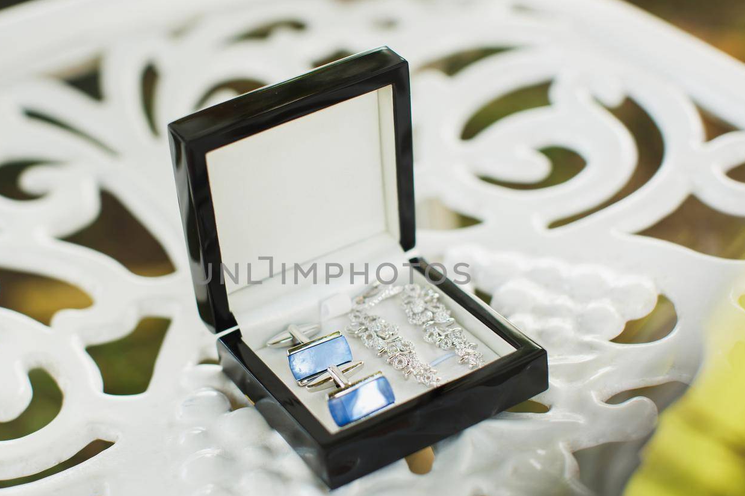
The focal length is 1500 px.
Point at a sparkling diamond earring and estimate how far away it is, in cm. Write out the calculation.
Location: (390, 345)
Opposite edges: (350, 312), (438, 384)
Span in pixels = sqrt((438 - 350)^2 + (384 - 312)^2) = 114 px
Real span: about 3.6 cm
Depth = focal length * real span / span in pixels = 1500 * 3.6 / 114 = 47.4 cm
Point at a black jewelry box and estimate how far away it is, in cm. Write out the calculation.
Location: (312, 251)
Opposite edges: (250, 94), (419, 447)
Span in pixels = sqrt((419 - 250)^2 + (447 - 94)^2) = 391 px
Real span: about 12.2 cm
Depth = focal length * real span / span in pixels = 1500 * 12.2 / 391 = 46.8 cm
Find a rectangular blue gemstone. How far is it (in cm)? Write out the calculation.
Location: (361, 400)
Opposite edges: (330, 413), (390, 387)
Span in pixels = sqrt((390 - 330)^2 + (413 - 387)^2) = 65 px
Real span: about 1.9 cm
Depth = focal length * real span / span in pixels = 1500 * 1.9 / 65 = 43.8 cm
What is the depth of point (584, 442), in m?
0.45
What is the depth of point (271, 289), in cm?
48.6
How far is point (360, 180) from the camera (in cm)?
48.9
